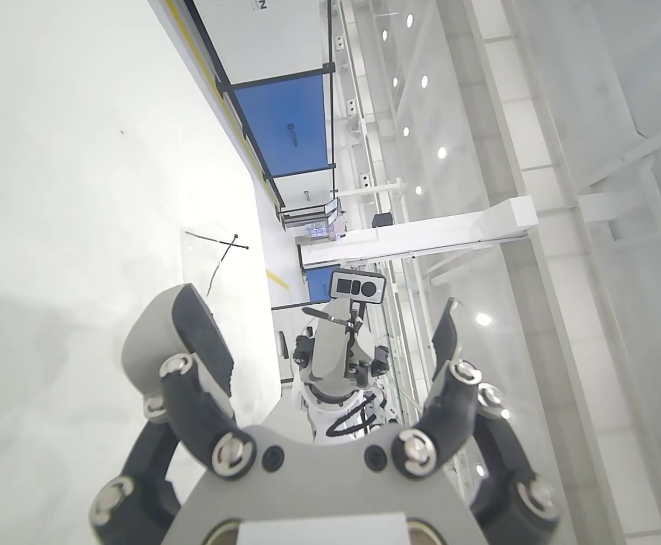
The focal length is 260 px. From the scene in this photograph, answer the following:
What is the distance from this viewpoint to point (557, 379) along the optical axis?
2.56 metres

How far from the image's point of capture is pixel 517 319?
2963 millimetres

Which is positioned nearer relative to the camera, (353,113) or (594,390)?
(594,390)

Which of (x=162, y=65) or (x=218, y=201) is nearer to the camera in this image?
(x=162, y=65)

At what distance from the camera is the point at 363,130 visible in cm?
458.7

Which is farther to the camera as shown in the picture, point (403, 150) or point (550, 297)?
point (403, 150)

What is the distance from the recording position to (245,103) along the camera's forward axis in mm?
2291

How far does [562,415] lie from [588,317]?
1.09 m

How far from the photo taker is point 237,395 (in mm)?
371

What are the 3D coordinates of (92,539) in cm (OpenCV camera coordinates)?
(-14.6, 16.3, 12.5)

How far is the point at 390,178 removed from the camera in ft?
15.89

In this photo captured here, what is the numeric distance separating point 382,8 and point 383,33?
362mm

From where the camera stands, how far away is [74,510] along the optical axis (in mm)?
121

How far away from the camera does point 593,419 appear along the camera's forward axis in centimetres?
214.1

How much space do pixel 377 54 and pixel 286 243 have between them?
398.2 centimetres

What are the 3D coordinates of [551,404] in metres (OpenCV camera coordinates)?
(2.414, 1.440, 2.607)

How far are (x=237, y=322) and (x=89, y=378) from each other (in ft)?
0.91
